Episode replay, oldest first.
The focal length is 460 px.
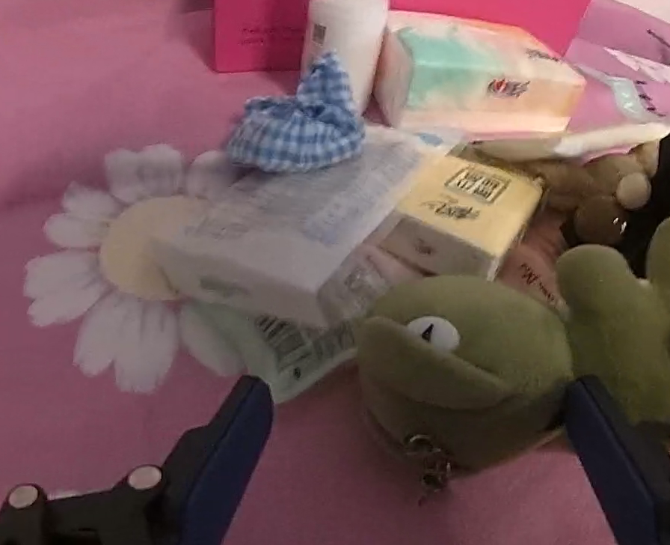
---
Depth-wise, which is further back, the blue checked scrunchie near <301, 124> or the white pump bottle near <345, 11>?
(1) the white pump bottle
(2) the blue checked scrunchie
(1)
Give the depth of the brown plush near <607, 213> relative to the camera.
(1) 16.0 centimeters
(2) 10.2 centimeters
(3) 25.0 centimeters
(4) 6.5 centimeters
(1)
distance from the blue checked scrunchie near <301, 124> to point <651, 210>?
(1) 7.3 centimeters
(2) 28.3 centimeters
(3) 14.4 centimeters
(3)
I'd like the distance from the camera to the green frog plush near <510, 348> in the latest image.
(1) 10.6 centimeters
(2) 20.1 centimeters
(1)
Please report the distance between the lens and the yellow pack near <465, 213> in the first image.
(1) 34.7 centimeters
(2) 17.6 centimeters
(2)
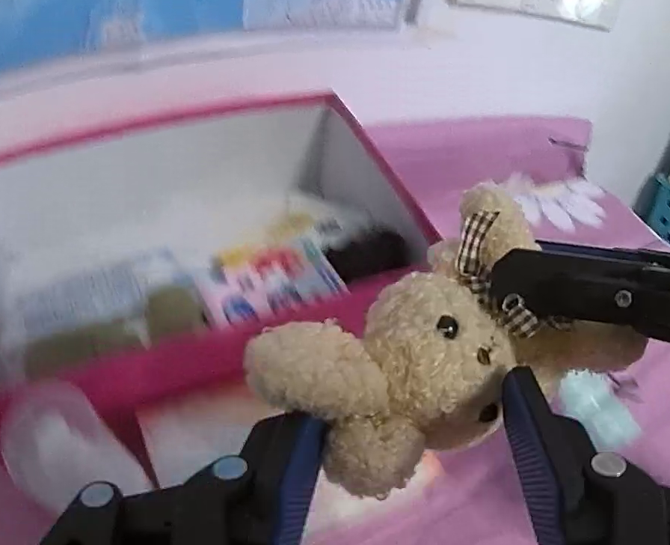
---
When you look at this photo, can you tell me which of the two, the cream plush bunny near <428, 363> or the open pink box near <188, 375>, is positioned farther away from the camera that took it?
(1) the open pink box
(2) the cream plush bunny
(1)
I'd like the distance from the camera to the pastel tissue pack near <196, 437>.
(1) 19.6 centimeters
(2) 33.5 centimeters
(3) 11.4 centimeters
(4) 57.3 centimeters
(1)
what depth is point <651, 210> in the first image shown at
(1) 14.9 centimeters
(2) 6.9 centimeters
(1)
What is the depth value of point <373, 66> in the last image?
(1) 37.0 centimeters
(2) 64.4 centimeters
(1)
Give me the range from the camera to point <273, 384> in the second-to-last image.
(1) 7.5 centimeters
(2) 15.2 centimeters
(2)
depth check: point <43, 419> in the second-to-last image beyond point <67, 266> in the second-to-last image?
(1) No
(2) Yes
(1)
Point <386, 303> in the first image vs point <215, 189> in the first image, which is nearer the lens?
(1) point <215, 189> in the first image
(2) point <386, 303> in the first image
(2)
